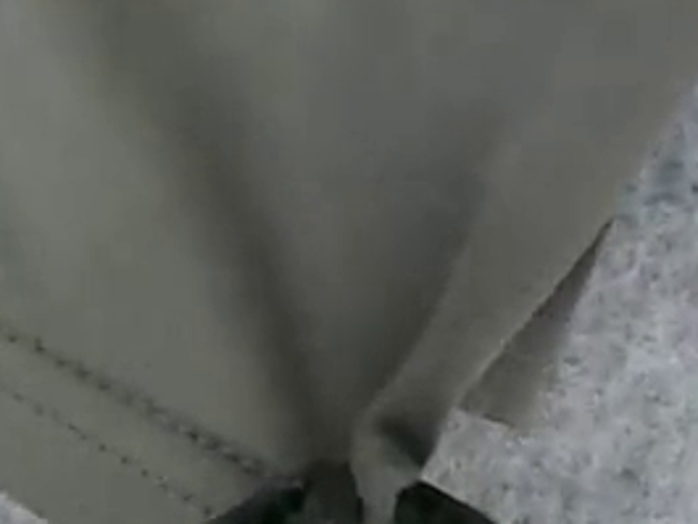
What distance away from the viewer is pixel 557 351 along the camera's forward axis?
7.00 inches

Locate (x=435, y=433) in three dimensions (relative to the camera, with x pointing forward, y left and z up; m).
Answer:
(0.167, -0.012, -0.024)

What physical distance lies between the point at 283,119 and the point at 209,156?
11 mm

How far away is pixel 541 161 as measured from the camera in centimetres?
16.0

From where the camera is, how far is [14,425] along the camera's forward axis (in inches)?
6.81

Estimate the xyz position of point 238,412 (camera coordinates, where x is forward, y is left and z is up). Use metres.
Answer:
(0.169, 0.016, -0.021)

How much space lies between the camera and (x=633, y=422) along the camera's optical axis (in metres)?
0.182

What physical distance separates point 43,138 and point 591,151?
0.073 m

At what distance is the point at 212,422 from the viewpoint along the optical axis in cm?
17.0

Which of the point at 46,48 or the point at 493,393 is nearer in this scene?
the point at 46,48

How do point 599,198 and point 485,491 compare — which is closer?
point 599,198

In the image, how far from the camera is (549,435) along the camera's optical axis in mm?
183

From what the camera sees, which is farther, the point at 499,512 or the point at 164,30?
the point at 499,512

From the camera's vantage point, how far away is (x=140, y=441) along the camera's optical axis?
0.171m

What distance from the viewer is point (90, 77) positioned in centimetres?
15.8

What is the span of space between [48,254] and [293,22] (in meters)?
0.045

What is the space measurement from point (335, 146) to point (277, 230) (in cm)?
1.4

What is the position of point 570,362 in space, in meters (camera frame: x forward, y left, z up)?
(0.179, -0.034, -0.015)

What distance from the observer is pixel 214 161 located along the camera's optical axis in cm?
16.1

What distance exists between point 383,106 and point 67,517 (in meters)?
0.077
